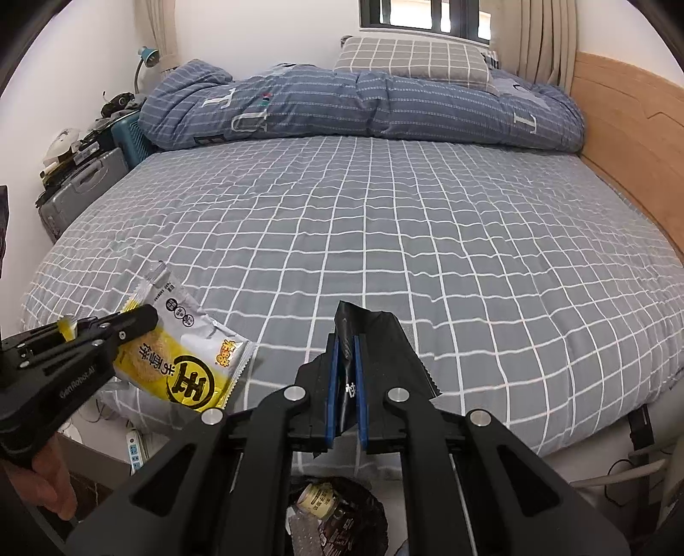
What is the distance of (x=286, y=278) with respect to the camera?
30.7 cm

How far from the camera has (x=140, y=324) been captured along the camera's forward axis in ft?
0.435

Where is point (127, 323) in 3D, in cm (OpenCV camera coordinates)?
(-13.9, 2.8, 12.1)

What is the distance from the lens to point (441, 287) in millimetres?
292

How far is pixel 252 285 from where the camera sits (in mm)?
301

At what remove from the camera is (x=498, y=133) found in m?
0.706

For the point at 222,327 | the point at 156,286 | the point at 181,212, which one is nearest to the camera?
the point at 156,286

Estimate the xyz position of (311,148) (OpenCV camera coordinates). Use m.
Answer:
(-0.107, -0.376, 0.690)

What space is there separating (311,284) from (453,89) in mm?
813

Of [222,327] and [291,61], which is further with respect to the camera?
[291,61]

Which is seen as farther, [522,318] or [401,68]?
[401,68]

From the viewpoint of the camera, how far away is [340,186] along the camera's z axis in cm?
48.5

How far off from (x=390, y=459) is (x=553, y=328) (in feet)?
0.764

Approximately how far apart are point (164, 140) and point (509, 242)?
4.164ft

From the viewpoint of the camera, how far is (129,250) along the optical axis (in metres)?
0.361

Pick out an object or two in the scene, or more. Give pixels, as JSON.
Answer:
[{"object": "dark-framed window", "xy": [423, 15]}]

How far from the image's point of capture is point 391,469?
18.6 centimetres

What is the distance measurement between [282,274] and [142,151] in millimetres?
1181
